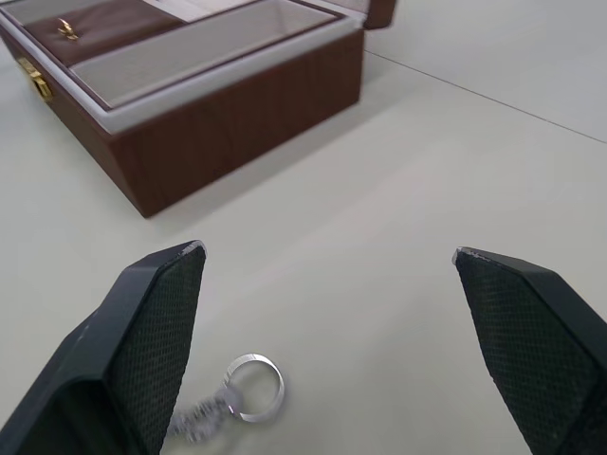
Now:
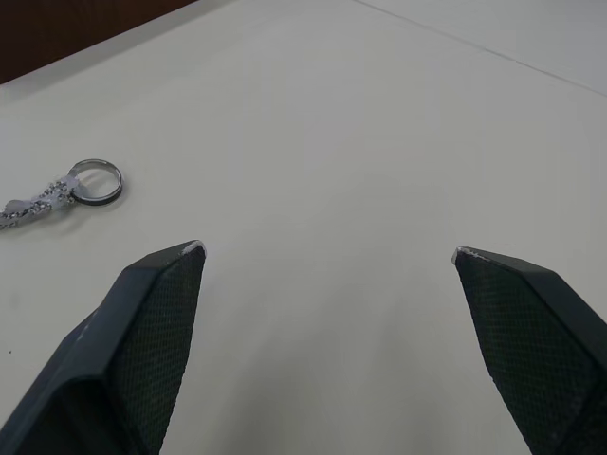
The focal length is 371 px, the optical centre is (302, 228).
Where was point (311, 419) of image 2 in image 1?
out of view
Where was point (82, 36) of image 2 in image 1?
[230, 162]
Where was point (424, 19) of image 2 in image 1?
out of view
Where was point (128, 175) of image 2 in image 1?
[287, 377]
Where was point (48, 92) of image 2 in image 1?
[194, 231]
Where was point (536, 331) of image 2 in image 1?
on the gripper
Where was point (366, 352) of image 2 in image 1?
out of view
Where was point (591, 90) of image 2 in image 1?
out of view
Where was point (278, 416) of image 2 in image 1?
out of view
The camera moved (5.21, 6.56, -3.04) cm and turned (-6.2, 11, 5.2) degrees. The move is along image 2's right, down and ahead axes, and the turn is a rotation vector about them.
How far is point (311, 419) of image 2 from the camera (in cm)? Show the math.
Match in image 1: out of view, so can't triangulate
Depth ≈ 10.7 cm
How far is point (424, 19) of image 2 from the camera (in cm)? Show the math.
Match in image 1: out of view, so can't triangulate
Depth ≈ 27.6 cm
